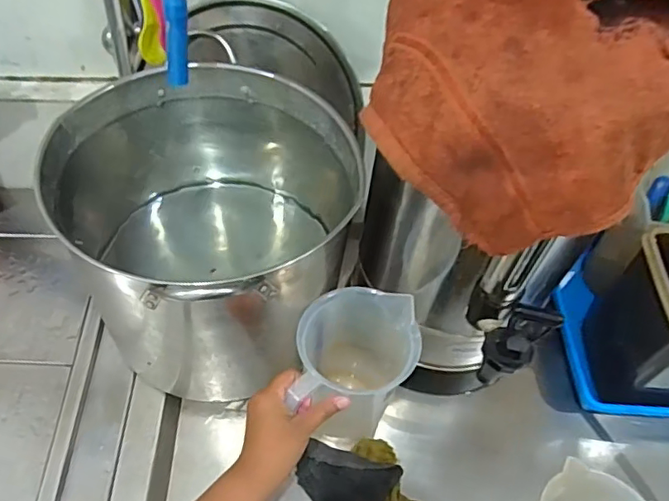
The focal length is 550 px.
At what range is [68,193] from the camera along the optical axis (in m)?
0.587

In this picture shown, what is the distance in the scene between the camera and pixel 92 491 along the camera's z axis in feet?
1.803

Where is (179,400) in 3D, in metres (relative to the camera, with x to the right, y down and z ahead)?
(-0.194, 0.187, 0.643)

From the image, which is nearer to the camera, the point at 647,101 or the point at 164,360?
the point at 647,101

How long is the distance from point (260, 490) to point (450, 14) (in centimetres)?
39.4

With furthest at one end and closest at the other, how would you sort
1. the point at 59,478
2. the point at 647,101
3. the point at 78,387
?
the point at 78,387 → the point at 59,478 → the point at 647,101

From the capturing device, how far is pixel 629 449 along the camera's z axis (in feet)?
2.215

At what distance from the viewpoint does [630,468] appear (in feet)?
2.182

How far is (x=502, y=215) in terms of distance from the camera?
440mm

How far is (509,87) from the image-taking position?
1.258 ft

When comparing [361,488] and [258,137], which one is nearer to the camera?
[361,488]

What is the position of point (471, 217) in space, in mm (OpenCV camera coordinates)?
(103, -21, 455)

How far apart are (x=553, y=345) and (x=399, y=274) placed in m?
0.259

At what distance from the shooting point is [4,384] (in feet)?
2.032

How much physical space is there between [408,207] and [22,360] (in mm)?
505

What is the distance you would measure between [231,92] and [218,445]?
16.51 inches

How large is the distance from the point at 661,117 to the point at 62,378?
2.083ft

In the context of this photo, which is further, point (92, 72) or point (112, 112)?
point (92, 72)

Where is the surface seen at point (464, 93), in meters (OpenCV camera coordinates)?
(0.080, -0.098, 0.392)

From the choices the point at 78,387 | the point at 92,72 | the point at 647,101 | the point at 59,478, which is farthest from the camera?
the point at 92,72

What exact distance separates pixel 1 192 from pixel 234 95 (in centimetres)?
47.7

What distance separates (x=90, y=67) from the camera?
2.421ft

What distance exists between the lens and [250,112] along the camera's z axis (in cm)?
65.7
